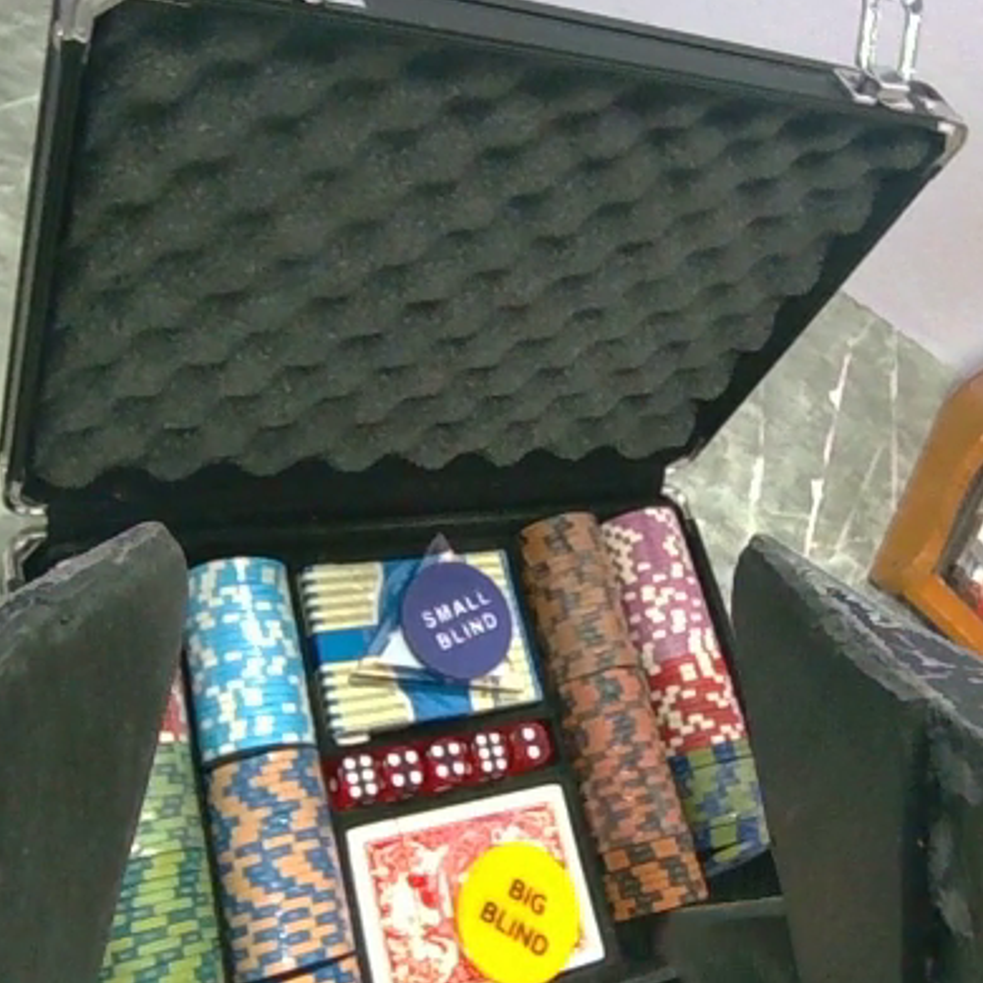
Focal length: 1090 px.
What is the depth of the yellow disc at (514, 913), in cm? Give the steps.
Actual size ≈ 4.7 cm
Endpoints: (463, 888), (575, 944)
Size in pixels = √((575 - 463)² + (944 - 888)²) = 125 px
Distance = focal length · actual size / size in pixels = 1090 · 4.7 / 125 = 41.0 cm
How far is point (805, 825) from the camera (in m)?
0.11
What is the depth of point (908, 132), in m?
0.38
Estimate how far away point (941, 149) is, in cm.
38.3
